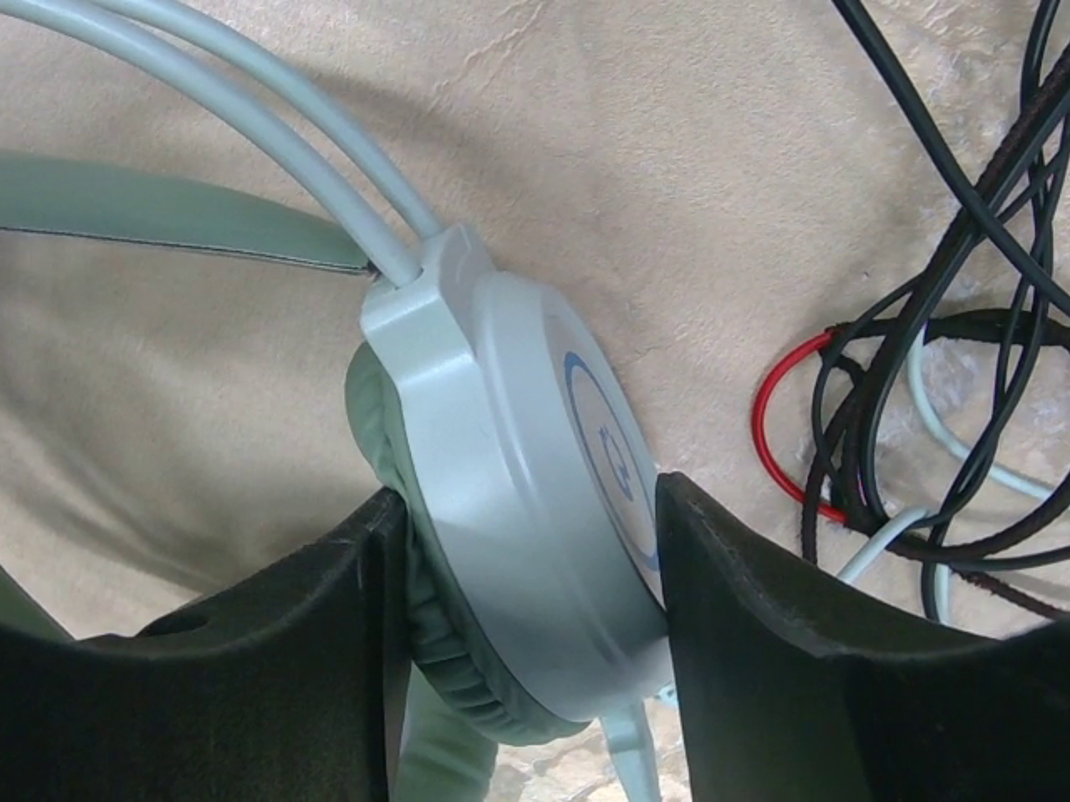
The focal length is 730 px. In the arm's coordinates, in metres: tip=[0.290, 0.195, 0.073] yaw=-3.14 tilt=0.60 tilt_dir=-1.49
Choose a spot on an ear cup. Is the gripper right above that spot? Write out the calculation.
Ear cup: pixel (475, 684)
Spot straight below the gripper: (542, 486)
Offset right in the image ≈ -0.010 m
Offset up in the image ≈ -0.023 m
Image right, in the arm's axes = (cos(yaw), sin(yaw)) = (cos(-3.14), sin(-3.14)) = (-1.000, -0.002)
Image up, in the arm's axes = (-sin(yaw), cos(yaw)) = (0.002, -1.000)
Move = offset right · image right + offset up · image up = -0.010 · (-1.000, -0.002) + (-0.023) · (0.002, -1.000) = (0.010, 0.023) m
New position = tip + move = (0.290, 0.195) + (0.010, 0.023) = (0.300, 0.218) m
Distance to move = √(0.010² + 0.023²) = 0.025 m
Lined up (within 0.02 m)? 0.025 ≥ 0.02, so no
